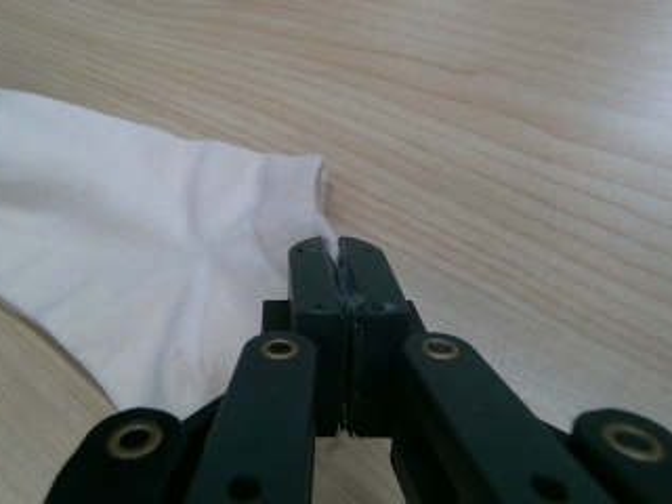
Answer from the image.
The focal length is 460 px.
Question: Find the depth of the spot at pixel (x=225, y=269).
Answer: 4.6 inches or so.

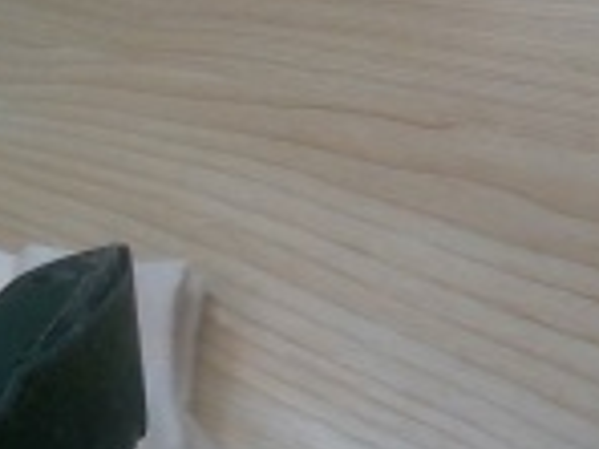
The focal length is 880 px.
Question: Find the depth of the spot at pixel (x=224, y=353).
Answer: 7.5 inches or so.

